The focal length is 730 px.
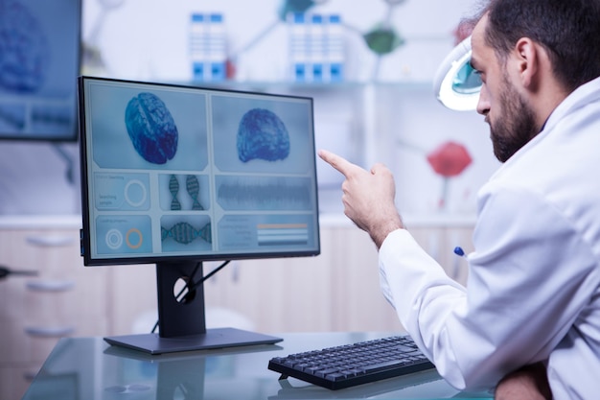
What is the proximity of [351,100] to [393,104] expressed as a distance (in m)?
0.22

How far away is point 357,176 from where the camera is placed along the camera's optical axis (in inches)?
48.6

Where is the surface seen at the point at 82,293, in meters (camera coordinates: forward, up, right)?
(2.96, -0.38, -0.88)

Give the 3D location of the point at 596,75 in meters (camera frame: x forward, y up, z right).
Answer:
(0.99, 0.17, 0.40)

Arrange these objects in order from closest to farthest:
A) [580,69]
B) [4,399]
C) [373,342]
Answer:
1. [580,69]
2. [373,342]
3. [4,399]

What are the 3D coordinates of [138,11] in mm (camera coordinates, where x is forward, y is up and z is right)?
(3488, 901, -770)

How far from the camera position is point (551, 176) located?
2.79ft

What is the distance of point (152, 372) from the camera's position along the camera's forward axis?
1107mm

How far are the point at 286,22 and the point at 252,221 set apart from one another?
2283 millimetres

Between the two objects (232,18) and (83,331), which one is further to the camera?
(232,18)

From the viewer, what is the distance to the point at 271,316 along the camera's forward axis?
10.0 ft

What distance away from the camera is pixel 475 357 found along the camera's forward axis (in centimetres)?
89

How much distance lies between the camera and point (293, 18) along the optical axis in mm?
3371

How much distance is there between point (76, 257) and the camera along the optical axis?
2.95 metres

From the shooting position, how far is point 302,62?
3342 millimetres

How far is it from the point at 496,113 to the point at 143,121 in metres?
0.63

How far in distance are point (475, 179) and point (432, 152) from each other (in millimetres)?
257

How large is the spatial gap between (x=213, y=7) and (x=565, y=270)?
297cm

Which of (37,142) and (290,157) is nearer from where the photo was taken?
(290,157)

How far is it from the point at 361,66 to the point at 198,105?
7.60 ft

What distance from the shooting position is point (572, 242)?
0.83m

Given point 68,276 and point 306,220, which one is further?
point 68,276

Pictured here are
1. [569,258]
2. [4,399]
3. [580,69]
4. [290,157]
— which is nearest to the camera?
[569,258]
